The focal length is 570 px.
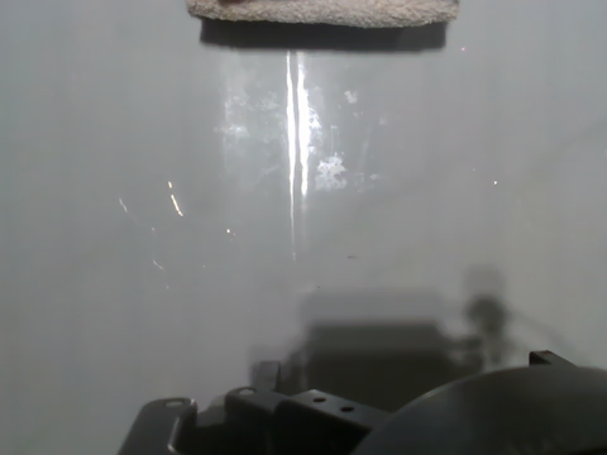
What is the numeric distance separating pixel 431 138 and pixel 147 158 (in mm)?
213

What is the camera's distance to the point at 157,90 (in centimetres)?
42.6

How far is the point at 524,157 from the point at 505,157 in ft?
0.046

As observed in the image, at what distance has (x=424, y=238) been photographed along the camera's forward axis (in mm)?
431

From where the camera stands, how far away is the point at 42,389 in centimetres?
43.2

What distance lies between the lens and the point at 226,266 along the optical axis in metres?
0.430

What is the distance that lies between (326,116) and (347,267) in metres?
0.114

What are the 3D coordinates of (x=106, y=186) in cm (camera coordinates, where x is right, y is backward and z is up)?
(-14.7, -42.8, 3.1)

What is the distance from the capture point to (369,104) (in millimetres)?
428

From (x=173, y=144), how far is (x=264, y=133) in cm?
6.8

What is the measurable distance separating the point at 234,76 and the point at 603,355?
1.143ft

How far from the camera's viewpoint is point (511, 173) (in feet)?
1.411

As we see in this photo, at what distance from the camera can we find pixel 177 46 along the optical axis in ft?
1.393

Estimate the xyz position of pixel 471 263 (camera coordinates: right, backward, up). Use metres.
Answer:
(0.126, -0.432, -0.027)

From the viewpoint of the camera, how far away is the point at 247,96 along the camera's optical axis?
426 mm

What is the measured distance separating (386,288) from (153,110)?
0.720ft

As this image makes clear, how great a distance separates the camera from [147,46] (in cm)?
42.5

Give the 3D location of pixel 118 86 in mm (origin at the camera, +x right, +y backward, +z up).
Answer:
(-137, -425, 105)
